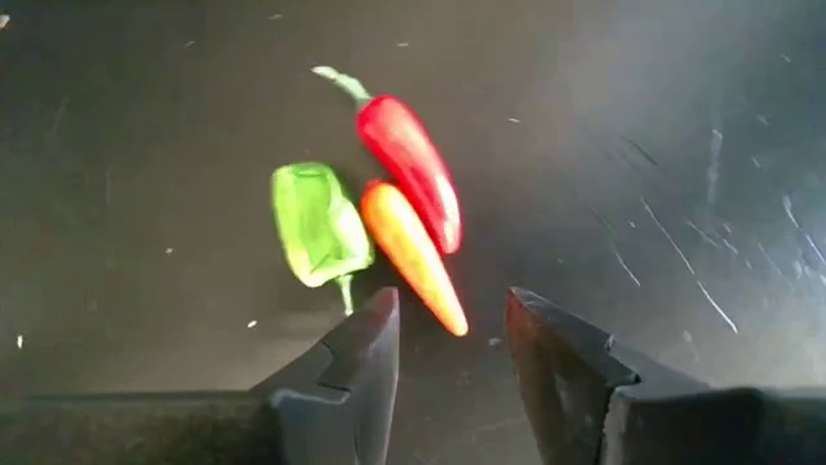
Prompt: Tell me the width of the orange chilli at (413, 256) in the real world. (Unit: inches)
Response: ~0.6 inches

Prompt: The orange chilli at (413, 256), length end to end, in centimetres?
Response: ~5.8 centimetres

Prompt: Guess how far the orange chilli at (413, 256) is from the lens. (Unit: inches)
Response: ~5.2 inches

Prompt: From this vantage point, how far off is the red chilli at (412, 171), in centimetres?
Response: ~13.0 centimetres

